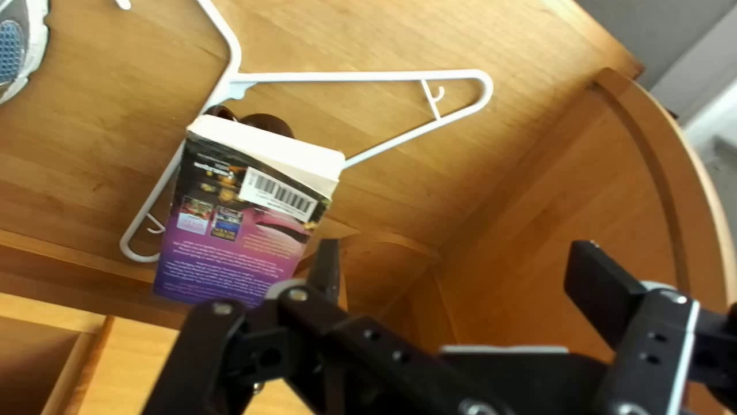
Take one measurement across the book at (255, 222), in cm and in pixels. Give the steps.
Actual size ≈ 10.0 cm
Opposite edges: (172, 201), (309, 236)
Apparent size = √((309 - 172)² + (236 - 201)²) = 141 px
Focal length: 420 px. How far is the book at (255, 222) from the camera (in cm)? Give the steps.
Distance from the camera = focal length × actual size / apparent size = 420 × 10.0 / 141 = 29.8 cm
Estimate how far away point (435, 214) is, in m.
0.494
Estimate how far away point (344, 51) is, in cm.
36.5
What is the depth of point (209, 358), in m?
0.090
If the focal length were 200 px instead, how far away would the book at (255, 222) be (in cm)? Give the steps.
Distance from the camera = focal length × actual size / apparent size = 200 × 10.0 / 141 = 14.2 cm
